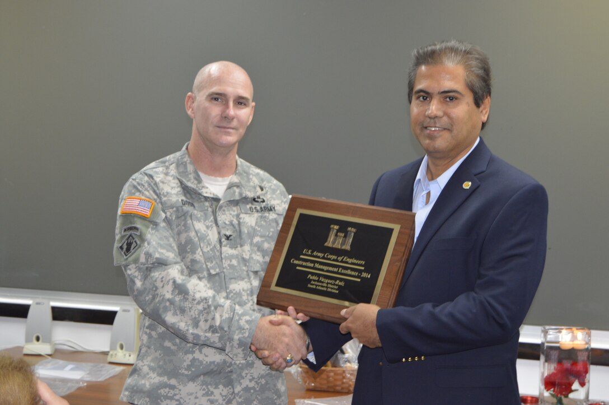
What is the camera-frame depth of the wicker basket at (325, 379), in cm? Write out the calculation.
Opposite edges: (301, 377), (355, 380)
Actual span across the view: about 23.2 cm
Span in pixels = sqrt((355 - 301)^2 + (380 - 377)^2) = 54 px
Focal length: about 670 px
Distance = focal length * actual span / span in pixels = 670 * 23.2 / 54 = 287.9 cm
